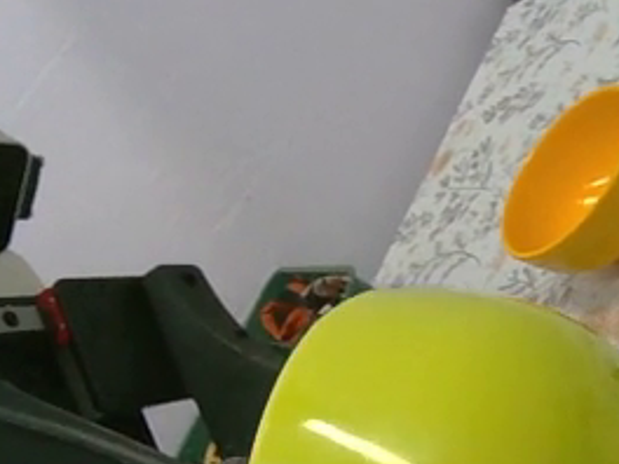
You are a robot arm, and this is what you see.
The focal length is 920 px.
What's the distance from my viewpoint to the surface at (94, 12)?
The estimated depth of the surface at (94, 12) from the camera is 34.0 in.
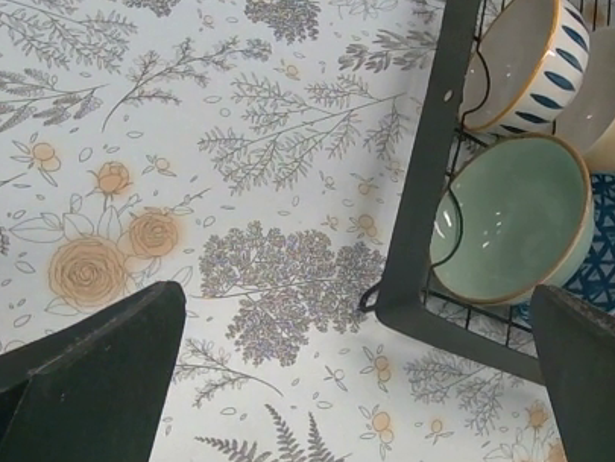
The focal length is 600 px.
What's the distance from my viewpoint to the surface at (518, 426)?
The estimated depth of the surface at (518, 426) from the camera is 16.5 in.
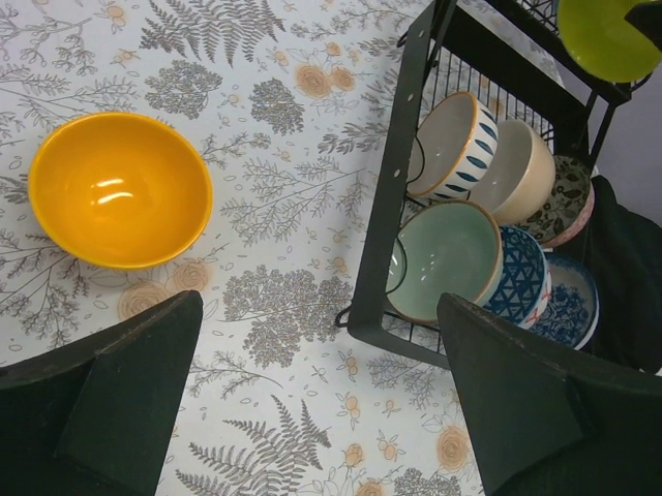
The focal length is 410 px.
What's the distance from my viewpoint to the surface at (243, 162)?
The estimated depth of the surface at (243, 162) from the camera is 14.8 in.
